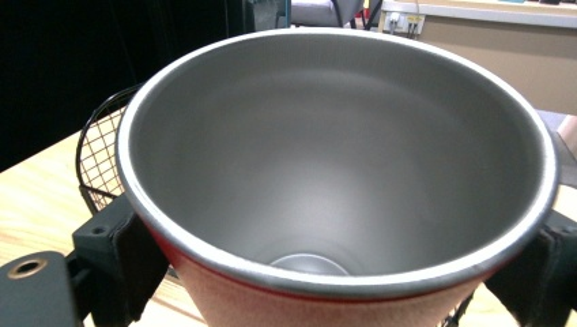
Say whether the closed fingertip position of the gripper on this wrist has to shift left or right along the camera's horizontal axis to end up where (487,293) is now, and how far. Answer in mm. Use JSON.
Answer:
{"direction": "right", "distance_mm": 194}

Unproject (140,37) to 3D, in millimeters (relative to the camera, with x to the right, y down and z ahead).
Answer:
(-657, -561, 1314)

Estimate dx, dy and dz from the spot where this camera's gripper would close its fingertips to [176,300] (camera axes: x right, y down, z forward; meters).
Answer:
(-0.118, 0.127, 0.174)

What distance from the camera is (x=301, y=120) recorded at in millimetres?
112

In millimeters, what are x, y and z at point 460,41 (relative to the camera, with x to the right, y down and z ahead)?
(792, -557, 1346)

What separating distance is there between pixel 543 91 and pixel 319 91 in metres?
1.77

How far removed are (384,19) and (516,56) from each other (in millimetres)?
614

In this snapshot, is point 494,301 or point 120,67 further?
point 120,67

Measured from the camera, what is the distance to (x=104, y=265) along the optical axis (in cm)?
6.5

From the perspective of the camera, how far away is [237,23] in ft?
4.52

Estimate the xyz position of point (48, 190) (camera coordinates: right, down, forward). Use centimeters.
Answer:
(-33.2, 3.7, 40.6)

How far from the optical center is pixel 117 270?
0.07m

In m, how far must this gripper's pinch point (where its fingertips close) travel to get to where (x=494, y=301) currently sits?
0.29

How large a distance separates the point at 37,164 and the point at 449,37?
1554 millimetres

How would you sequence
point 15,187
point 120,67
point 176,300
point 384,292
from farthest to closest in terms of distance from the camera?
point 120,67 > point 15,187 > point 176,300 > point 384,292

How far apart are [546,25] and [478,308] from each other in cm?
150.1

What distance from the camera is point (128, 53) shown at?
4.194ft

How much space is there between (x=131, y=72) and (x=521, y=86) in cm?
180.7

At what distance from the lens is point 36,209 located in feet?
1.24

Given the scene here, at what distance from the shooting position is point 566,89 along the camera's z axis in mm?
1357

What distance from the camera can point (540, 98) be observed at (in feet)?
4.60

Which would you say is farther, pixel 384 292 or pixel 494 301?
pixel 494 301

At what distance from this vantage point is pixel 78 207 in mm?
381

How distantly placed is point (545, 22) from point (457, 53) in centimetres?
32.2

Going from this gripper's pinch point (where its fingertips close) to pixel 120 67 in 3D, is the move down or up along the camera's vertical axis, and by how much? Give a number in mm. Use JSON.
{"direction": "up", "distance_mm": 414}

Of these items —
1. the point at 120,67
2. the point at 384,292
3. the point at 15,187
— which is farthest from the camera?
the point at 120,67
